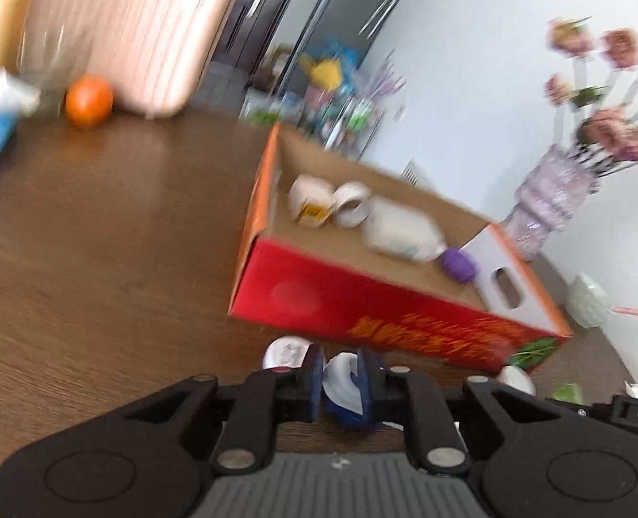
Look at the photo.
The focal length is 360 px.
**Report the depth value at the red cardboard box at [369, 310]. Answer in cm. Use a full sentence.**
Seen from the camera, the red cardboard box at [369, 310] lies at a depth of 24.1 centimeters.

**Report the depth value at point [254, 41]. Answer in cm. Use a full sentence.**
Seen from the camera, point [254, 41] lies at a depth of 384.7 centimeters.

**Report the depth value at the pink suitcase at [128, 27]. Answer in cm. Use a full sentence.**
Seen from the camera, the pink suitcase at [128, 27] lies at a depth of 33.7 centimeters.

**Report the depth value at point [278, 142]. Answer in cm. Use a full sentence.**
Seen from the camera, point [278, 142] lies at a depth of 36.9 centimeters.

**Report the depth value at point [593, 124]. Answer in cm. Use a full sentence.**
Seen from the camera, point [593, 124] lies at a depth of 40.2 centimeters.

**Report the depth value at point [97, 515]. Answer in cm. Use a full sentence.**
Seen from the camera, point [97, 515] lies at a depth of 3.7 centimeters.

